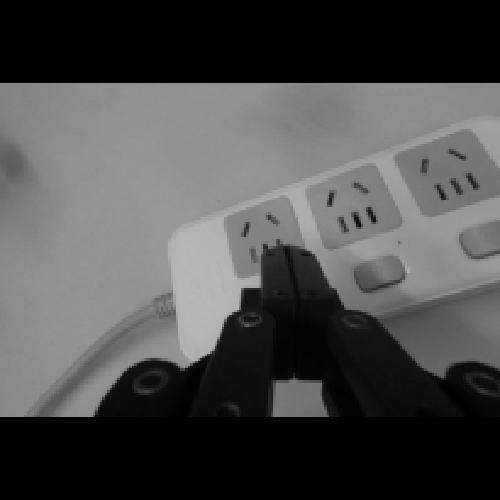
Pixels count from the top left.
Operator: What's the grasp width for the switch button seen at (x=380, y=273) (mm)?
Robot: 11 mm, roughly.
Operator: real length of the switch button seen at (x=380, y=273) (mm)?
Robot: Maybe 19 mm.
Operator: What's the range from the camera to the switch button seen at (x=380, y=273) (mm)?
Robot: Close to 122 mm.
